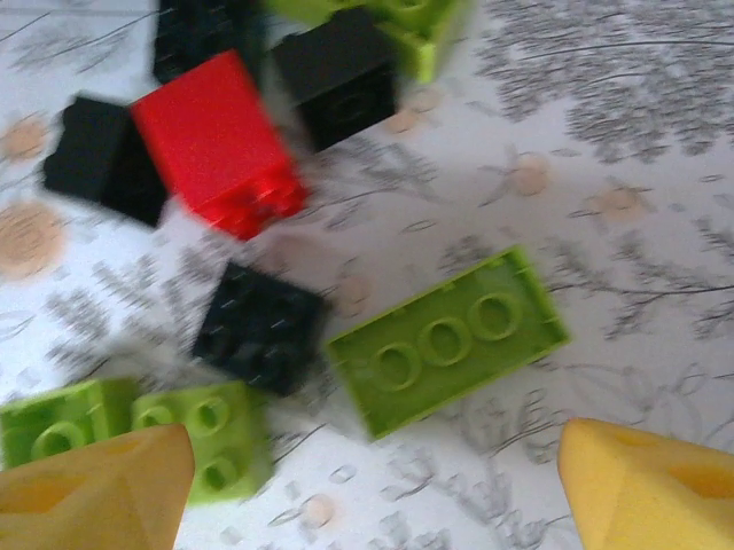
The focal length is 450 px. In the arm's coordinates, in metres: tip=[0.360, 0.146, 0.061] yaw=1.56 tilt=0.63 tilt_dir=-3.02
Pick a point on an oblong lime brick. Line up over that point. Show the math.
Oblong lime brick: pixel (447, 340)
Going straight down, the gripper lands at: (386, 422)
Offset right in the image ≈ 0.018 m
Offset up in the image ≈ 0.022 m
Image right, in the arm's axes = (cos(yaw), sin(yaw)) = (cos(1.56), sin(1.56)) = (0.011, 1.000)
Image up, in the arm's axes = (-sin(yaw), cos(yaw)) = (-1.000, 0.011)
Move = offset right × image right + offset up × image up = 0.018 × (0.011, 1.000) + 0.022 × (-1.000, 0.011) = (-0.022, 0.018) m
Goal = tip + move = (0.360, 0.146) + (-0.022, 0.018) = (0.338, 0.164) m
Distance to move = √((-0.022)² + 0.018²) = 0.028 m
Lined up before moving (within 0.02 m)? 0.028 ≥ 0.02, so no
